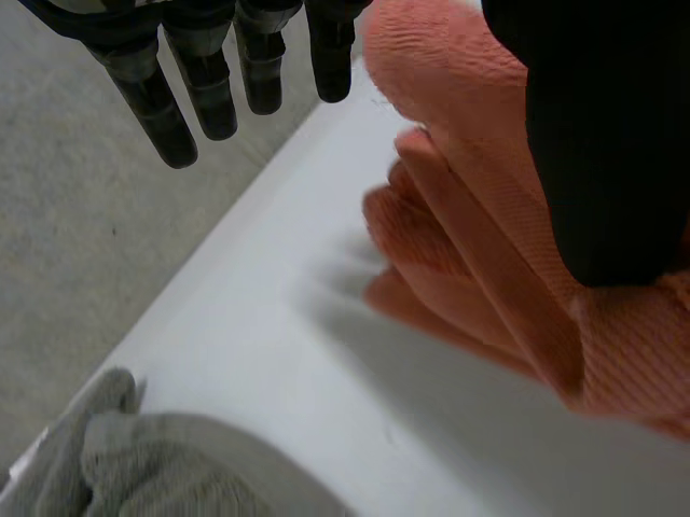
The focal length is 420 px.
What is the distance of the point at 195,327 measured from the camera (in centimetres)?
36.4

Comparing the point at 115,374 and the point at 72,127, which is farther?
the point at 72,127

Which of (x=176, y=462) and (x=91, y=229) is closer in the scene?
(x=176, y=462)

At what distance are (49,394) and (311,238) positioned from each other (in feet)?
1.62

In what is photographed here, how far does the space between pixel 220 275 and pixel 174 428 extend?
0.669 ft

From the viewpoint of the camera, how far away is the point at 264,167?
638 mm

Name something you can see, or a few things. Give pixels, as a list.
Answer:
- towel [475,260]

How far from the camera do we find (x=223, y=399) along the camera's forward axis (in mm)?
248

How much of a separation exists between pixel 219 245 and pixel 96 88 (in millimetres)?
256

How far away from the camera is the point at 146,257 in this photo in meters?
0.59

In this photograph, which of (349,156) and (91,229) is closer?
(349,156)

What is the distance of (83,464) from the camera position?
0.23 m

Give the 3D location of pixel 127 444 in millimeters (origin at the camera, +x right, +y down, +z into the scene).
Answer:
(-119, 100, 229)

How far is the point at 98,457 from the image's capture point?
8.91 inches

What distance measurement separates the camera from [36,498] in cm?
26.6

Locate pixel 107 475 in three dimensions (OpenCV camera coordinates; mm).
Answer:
(-126, 113, 222)

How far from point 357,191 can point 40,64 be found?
45.8 centimetres

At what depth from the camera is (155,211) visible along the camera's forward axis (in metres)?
0.58
